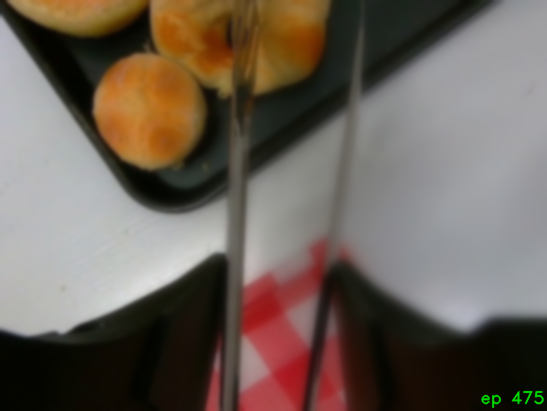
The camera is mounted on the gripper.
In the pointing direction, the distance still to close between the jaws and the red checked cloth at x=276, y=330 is 1.0cm.
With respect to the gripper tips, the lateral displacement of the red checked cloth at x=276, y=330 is 0.5cm to the left.
